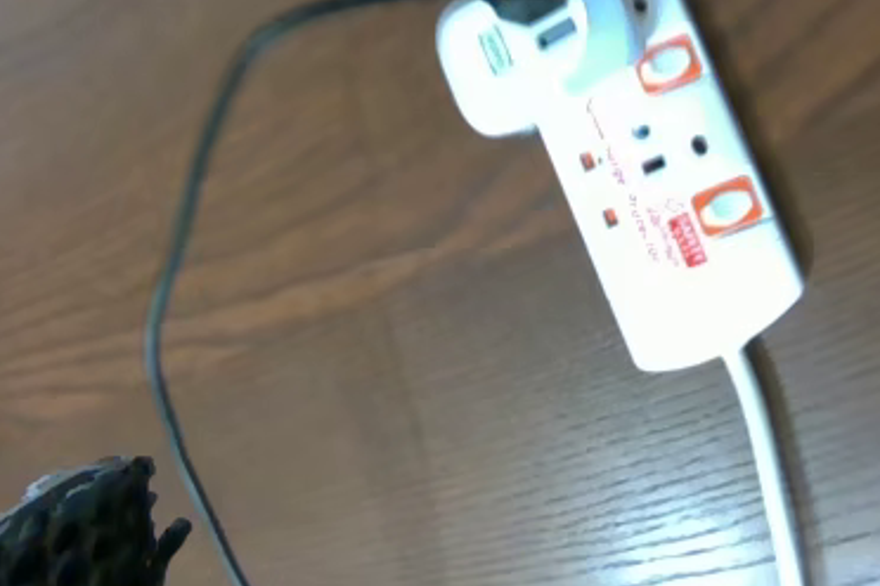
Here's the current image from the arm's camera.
The lateral shift required before the jaws line up with the white adapter near [597, 76] is 3.0 centimeters right.
From the lens, the white adapter near [597, 76] is about 25.4 centimeters away.
